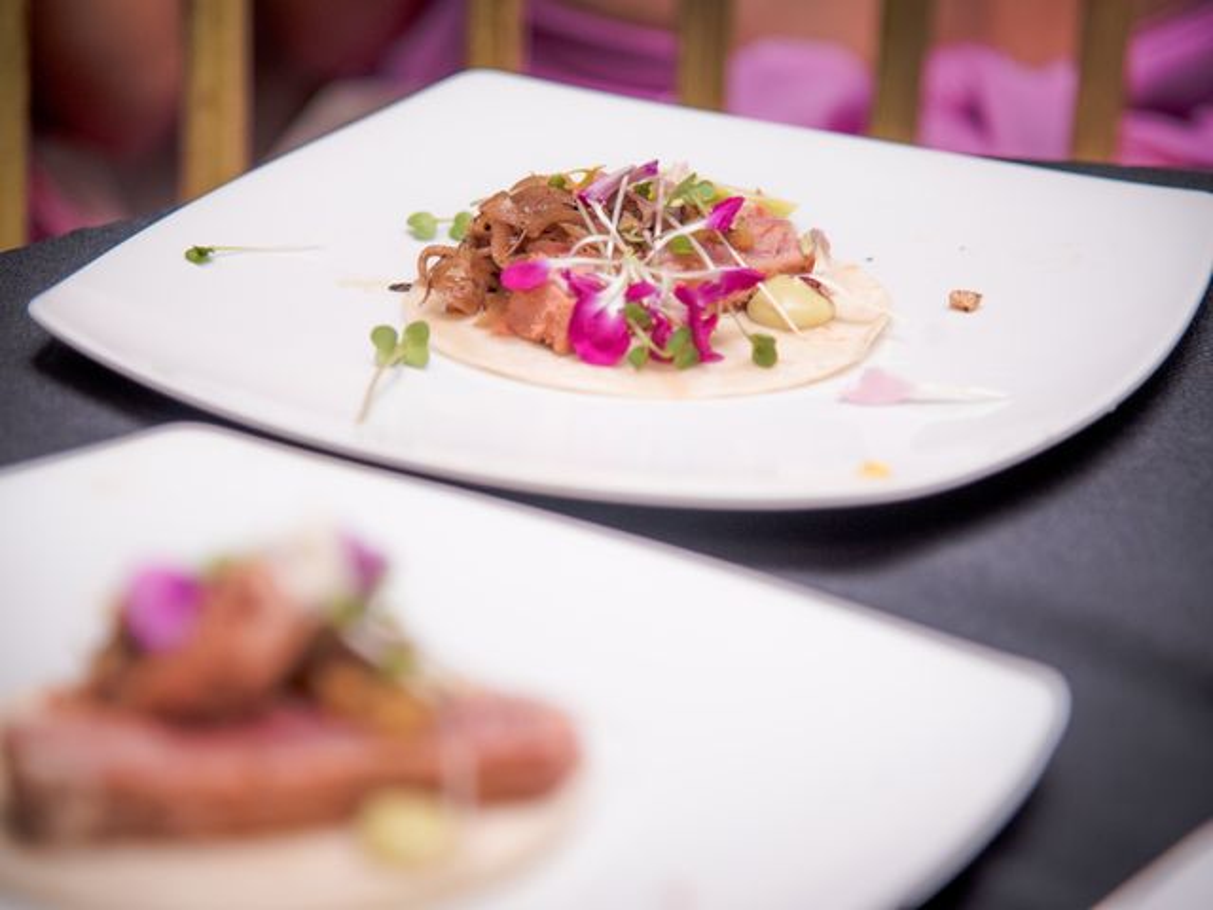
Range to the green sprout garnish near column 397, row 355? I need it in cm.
Approximately 60.5 cm
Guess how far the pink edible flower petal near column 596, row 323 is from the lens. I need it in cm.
Approximately 62.4 cm
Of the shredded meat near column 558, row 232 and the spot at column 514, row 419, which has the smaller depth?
The spot at column 514, row 419
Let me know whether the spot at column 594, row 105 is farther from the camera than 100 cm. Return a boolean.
False
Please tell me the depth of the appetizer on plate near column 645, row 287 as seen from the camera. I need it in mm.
Approximately 640 mm
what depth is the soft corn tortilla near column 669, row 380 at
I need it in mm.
Approximately 612 mm
